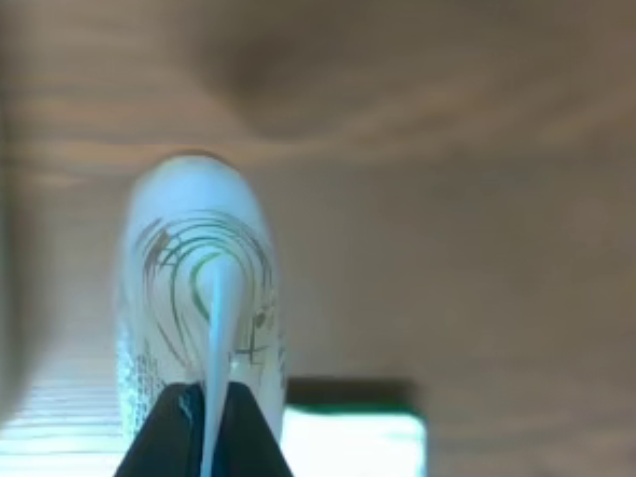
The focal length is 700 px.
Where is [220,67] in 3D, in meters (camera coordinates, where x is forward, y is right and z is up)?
(0.393, -0.056, 0.098)

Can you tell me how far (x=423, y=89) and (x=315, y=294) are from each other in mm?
131

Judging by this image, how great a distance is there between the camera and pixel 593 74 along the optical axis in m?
0.421

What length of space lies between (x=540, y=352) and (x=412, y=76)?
0.556 feet

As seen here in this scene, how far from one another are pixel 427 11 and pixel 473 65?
40 mm

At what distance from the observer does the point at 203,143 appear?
1.285 feet

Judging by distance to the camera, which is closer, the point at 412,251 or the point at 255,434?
the point at 255,434

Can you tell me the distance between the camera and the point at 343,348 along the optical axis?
1.328 ft

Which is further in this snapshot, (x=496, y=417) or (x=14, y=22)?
(x=496, y=417)

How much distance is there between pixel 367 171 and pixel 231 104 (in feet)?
0.281

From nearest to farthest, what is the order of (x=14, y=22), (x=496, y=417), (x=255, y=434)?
(x=255, y=434)
(x=14, y=22)
(x=496, y=417)

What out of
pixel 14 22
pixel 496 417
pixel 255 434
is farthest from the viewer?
pixel 496 417

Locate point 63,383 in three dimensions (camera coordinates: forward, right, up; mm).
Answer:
(384, -144, -82)

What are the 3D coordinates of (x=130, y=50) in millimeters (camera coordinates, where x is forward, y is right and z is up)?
(385, -108, 108)

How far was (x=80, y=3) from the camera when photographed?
0.381 meters

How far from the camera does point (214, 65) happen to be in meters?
0.392

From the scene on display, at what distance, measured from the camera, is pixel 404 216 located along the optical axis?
40.8 centimetres

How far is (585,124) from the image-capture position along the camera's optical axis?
16.56 inches

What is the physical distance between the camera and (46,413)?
1.257 ft

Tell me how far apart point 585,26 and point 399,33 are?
4.14 inches

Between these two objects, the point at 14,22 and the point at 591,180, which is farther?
the point at 591,180

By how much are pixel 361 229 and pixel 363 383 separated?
8.5cm

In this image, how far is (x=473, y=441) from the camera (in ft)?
1.362
